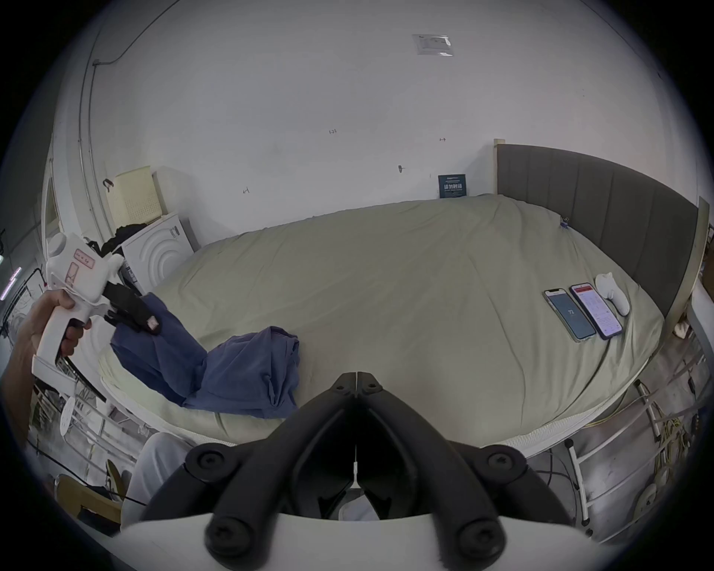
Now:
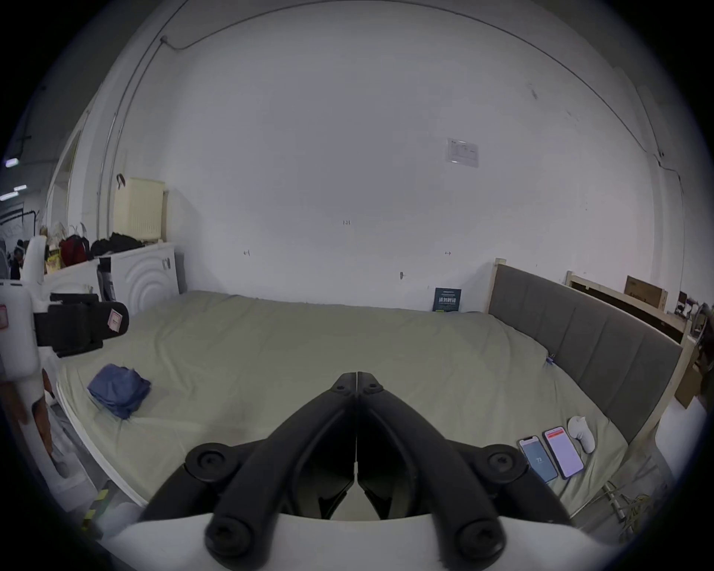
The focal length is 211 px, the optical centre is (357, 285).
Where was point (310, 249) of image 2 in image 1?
[303, 166]
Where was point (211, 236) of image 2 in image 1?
[208, 190]
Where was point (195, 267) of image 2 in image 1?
[202, 225]
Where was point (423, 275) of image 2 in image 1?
[421, 164]
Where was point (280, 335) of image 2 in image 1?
[290, 243]
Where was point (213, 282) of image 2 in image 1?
[222, 230]
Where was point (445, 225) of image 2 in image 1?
[433, 113]
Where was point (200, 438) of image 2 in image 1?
[221, 340]
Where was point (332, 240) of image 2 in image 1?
[322, 151]
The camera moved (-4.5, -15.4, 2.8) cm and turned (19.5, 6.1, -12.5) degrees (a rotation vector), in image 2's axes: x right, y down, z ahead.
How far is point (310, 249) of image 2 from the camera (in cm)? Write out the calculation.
Same point in image 1: (303, 166)
Lens distortion: too large to triangulate
Depth ≈ 121.0 cm
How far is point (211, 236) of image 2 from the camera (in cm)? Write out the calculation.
Same point in image 1: (208, 190)
Lens distortion: too large to triangulate
Depth ≈ 121.6 cm
